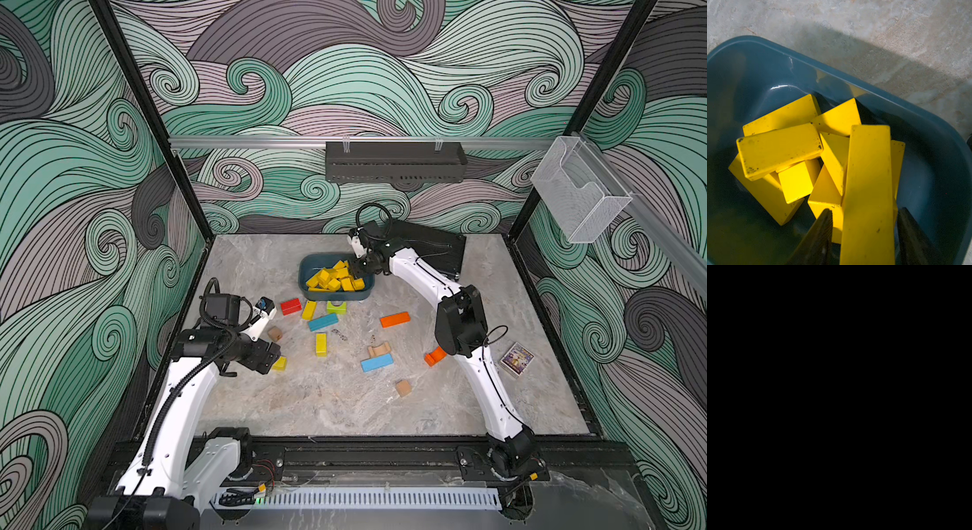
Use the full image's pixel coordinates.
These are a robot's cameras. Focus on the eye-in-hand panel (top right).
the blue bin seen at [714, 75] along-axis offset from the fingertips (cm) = 8.3
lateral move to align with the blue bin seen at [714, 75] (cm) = 13.8 to the left
